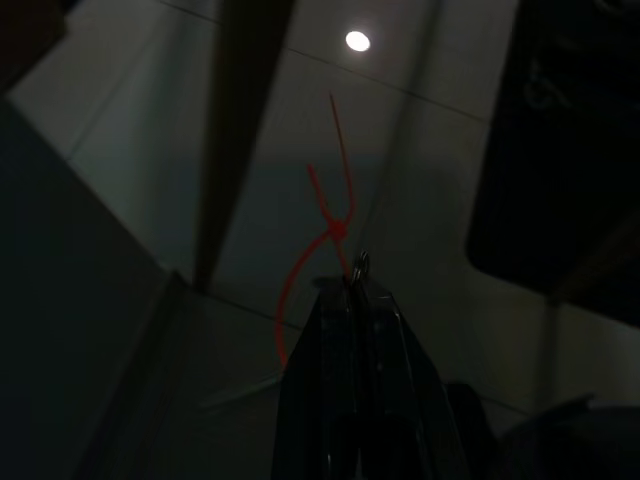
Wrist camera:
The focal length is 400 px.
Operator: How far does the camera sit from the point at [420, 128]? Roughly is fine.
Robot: That's 88 centimeters.
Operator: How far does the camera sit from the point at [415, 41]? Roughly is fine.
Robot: That's 96 centimeters.
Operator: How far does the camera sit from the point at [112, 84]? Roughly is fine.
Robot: That's 83 centimeters.
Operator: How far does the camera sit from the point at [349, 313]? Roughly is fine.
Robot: That's 9 centimeters.
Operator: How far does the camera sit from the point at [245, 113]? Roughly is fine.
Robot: That's 31 centimeters.
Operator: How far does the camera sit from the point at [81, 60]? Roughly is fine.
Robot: That's 84 centimeters.
